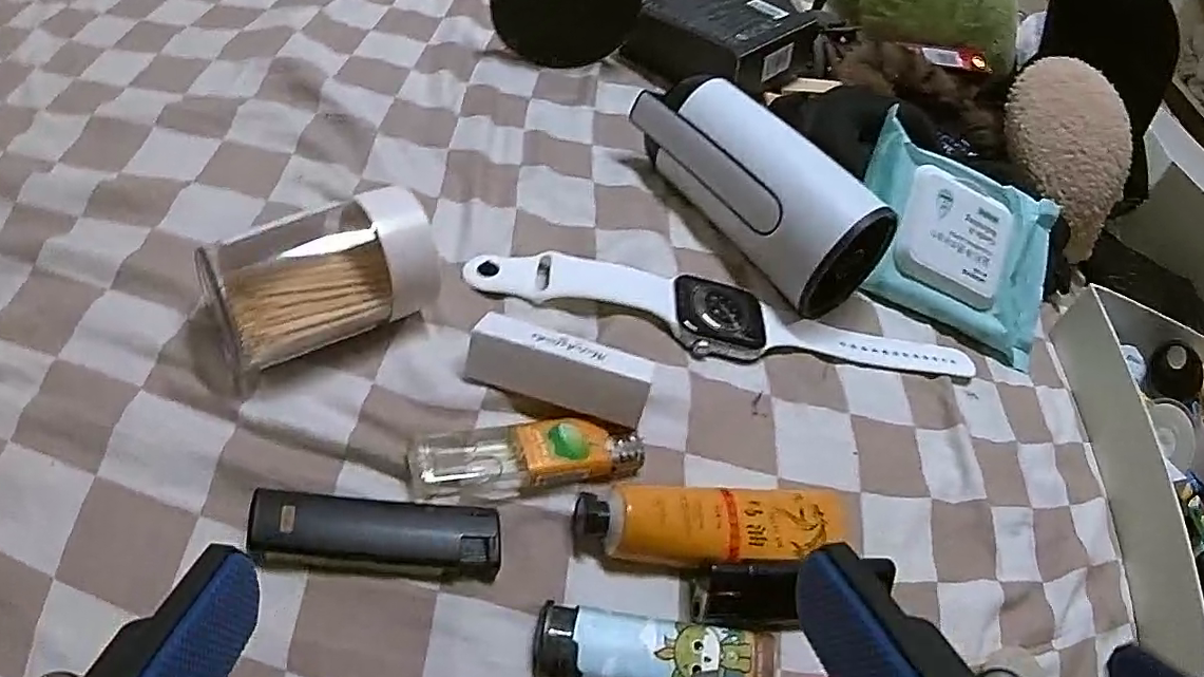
(1) If the teal wipes pack had to be moved to sit on the centre marker, should it go right or left?
(1) right
(2) left
Solution: (2) left
(2) If the camera faces along -z, as in OpenGL, which would have the larger z coordinate, the cartoon-printed lighter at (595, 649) or the teal wipes pack?
(1) the cartoon-printed lighter
(2) the teal wipes pack
Solution: (1) the cartoon-printed lighter
(3) Slicing the image top to bottom at a point between the cartoon-printed lighter and the teal wipes pack, would the cartoon-printed lighter be in the left or right half?
(1) right
(2) left
Solution: (2) left
(4) If a lamp at the camera lit two equally pale objects, which would get less light, the teal wipes pack or the cartoon-printed lighter?
(1) the cartoon-printed lighter
(2) the teal wipes pack
Solution: (2) the teal wipes pack
